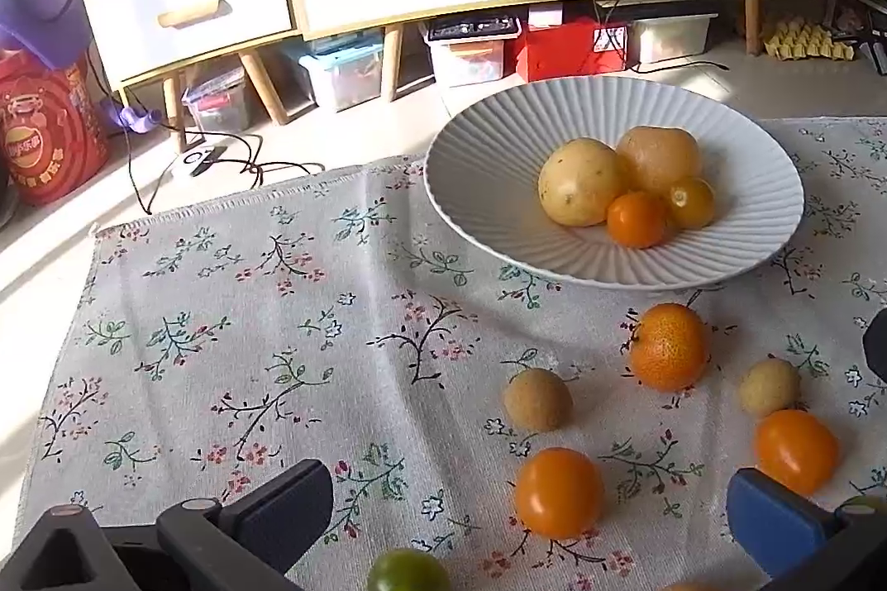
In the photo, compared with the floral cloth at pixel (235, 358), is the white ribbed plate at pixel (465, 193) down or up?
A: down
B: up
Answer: B
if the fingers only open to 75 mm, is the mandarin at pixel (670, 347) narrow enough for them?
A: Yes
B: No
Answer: A
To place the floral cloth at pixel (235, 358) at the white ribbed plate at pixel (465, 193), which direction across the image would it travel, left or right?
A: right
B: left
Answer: A
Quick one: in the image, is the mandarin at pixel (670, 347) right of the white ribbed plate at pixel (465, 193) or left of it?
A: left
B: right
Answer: B
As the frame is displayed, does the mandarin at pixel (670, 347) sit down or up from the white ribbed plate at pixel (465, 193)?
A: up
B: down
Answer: B
